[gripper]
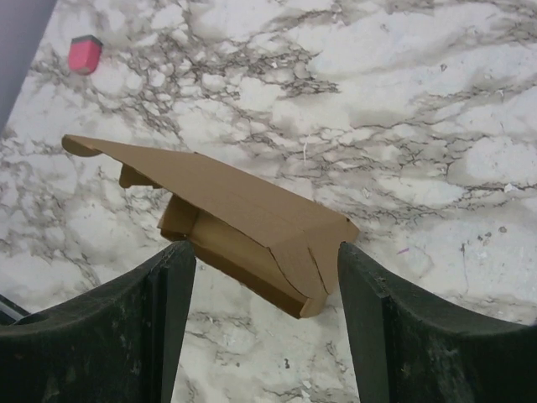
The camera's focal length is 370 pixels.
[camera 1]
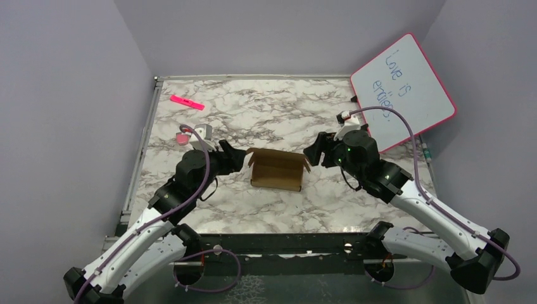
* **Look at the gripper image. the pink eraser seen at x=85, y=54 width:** 4.9 cm
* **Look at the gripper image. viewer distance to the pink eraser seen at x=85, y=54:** 53.3 cm
